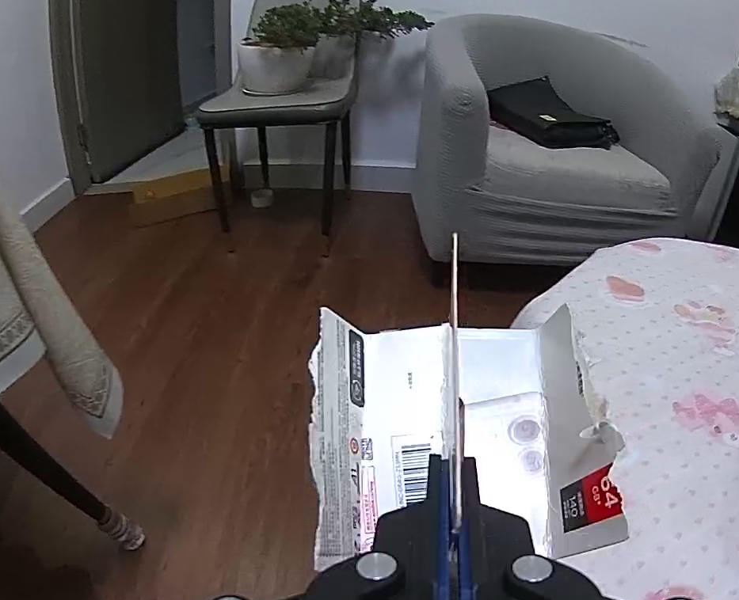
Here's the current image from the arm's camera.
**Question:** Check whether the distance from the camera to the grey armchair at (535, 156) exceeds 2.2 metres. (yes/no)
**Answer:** no

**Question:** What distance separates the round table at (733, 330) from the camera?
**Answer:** about 0.3 metres

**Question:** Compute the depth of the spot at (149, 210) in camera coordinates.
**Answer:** about 1.6 metres

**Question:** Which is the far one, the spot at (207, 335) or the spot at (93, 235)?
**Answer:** the spot at (93, 235)

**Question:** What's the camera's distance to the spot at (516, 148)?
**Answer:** about 1.1 metres

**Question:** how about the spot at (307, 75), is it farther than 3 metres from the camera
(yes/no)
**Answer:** no

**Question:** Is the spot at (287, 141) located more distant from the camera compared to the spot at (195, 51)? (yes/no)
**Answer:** no

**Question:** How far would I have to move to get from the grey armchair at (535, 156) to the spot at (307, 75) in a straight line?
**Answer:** about 0.7 metres

